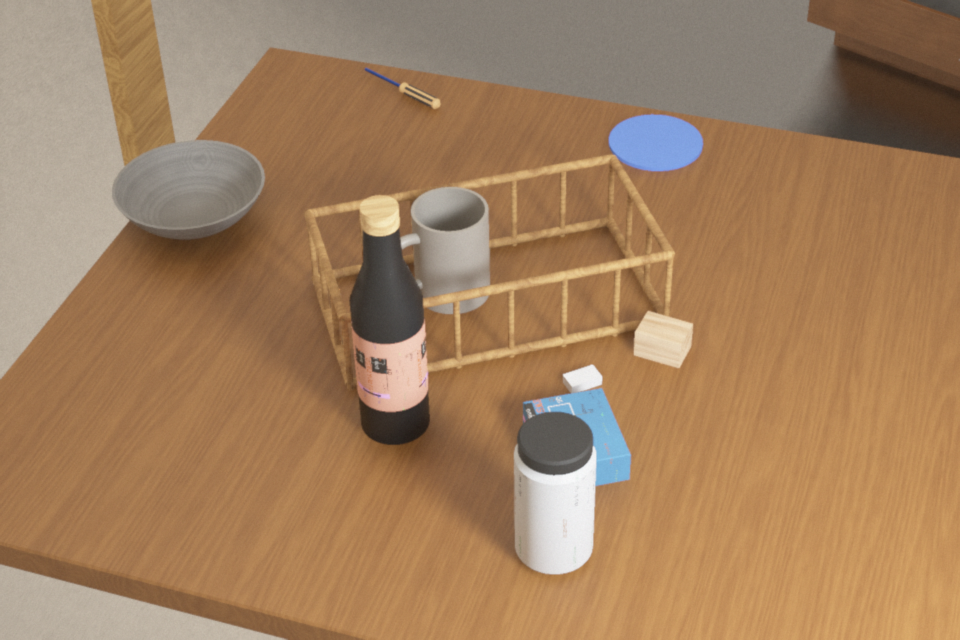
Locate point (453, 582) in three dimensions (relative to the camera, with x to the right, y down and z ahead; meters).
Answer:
(-0.021, 0.205, 1.249)

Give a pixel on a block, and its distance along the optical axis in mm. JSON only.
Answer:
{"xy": [663, 339], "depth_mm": 1419}

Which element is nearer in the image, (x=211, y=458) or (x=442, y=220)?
(x=211, y=458)

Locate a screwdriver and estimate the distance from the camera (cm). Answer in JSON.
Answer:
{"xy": [412, 92], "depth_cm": 176.4}

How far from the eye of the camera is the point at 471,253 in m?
1.454

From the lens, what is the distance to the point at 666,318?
4.727ft

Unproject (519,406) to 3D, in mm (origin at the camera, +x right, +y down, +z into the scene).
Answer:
(35, 76, 1398)

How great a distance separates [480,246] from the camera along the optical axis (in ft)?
4.784

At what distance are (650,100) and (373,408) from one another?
221.9 cm

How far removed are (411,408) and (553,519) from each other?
19.4 cm

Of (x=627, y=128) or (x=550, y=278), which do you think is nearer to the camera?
(x=550, y=278)

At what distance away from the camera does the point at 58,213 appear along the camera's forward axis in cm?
317.8

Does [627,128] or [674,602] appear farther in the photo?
[627,128]

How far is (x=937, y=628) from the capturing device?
1.206 m

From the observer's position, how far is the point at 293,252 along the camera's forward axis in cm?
156.9

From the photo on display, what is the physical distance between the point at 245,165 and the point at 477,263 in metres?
0.307

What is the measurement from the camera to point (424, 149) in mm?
1699

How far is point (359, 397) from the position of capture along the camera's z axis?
135.5 centimetres

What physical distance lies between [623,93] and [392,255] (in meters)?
2.289
